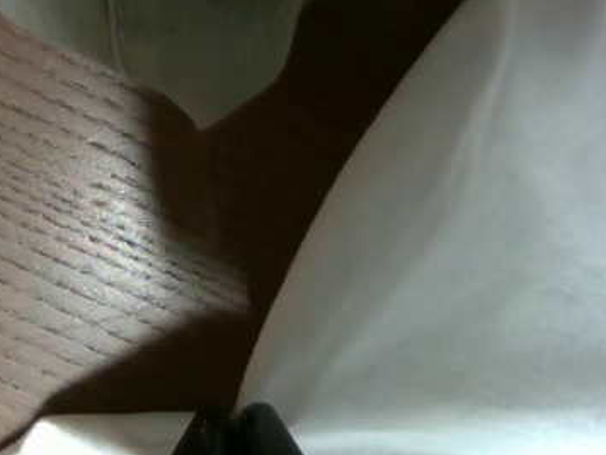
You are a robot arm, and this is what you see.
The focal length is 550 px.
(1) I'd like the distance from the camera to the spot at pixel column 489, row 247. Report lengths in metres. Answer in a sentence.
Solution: It's roughly 0.117 m from the lens.
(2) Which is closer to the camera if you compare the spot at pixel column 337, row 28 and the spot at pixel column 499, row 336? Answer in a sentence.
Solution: Pretty sure it's the spot at pixel column 337, row 28.
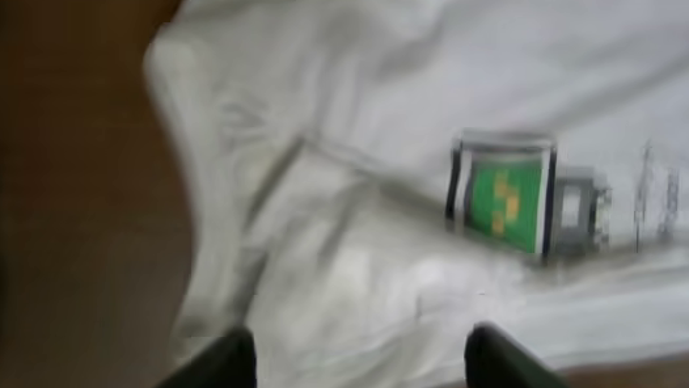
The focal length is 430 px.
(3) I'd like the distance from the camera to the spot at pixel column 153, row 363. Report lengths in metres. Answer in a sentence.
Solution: It's roughly 0.255 m from the lens.
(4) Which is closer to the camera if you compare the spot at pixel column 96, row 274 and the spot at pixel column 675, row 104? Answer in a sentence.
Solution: Pretty sure it's the spot at pixel column 96, row 274.
